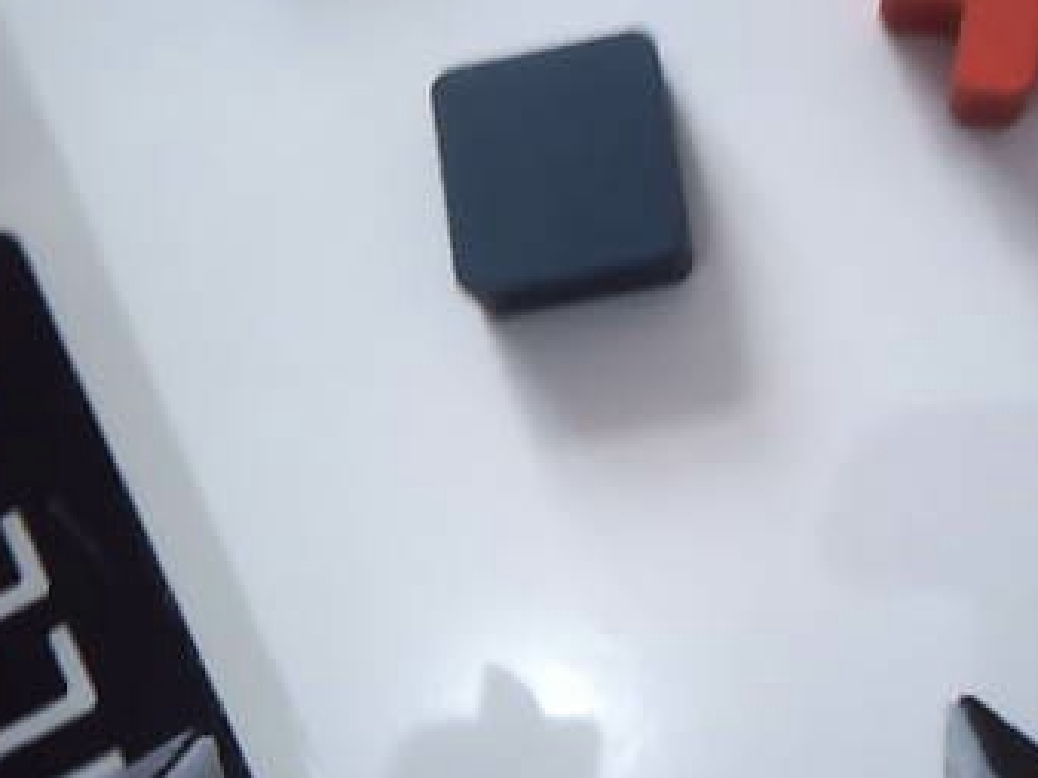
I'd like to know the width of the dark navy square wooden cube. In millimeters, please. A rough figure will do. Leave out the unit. 33
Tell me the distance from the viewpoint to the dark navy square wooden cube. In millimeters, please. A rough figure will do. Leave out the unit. 195
